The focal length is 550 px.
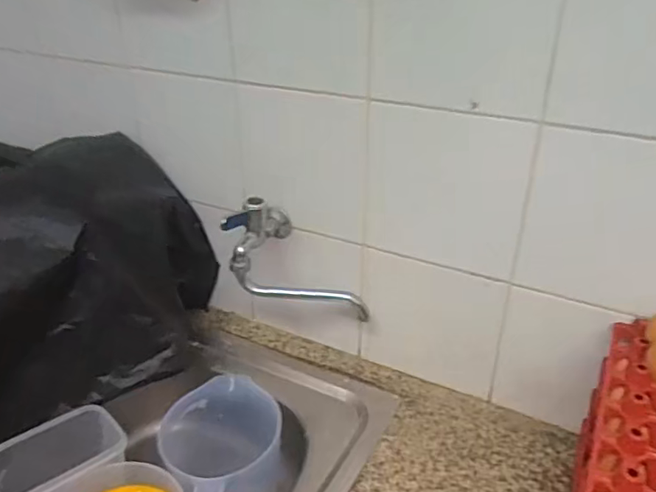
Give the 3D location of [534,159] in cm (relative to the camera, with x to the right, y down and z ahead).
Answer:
(22.5, -9.5, 60.4)

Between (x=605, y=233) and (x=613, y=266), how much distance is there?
0.041 metres

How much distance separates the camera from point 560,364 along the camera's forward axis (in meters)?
0.724

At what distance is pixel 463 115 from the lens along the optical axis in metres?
0.630

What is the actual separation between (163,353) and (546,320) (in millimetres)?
505

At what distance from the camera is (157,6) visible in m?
0.773

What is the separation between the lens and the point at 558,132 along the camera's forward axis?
582 mm

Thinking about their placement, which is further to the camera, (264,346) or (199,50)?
(264,346)

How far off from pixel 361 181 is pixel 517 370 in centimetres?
33.4

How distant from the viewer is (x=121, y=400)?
758 mm

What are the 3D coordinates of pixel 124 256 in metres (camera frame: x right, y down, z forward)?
(-0.270, 0.014, 0.735)

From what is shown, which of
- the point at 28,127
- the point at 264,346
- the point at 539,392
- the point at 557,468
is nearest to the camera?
the point at 557,468

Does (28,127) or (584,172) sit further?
(28,127)

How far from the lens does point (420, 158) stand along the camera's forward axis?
67.7cm

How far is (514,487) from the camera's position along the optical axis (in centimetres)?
66.0

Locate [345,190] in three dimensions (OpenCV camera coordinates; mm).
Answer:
(23, -75, 746)

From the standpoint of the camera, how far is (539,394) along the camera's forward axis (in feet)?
2.469

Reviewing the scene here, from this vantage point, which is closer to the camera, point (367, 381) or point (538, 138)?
point (538, 138)

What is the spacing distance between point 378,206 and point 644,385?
36.2 centimetres

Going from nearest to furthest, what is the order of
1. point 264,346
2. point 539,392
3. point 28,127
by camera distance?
1. point 539,392
2. point 264,346
3. point 28,127

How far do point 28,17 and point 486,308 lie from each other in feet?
2.858

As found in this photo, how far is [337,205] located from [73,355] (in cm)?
40.1

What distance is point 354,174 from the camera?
2.385 feet
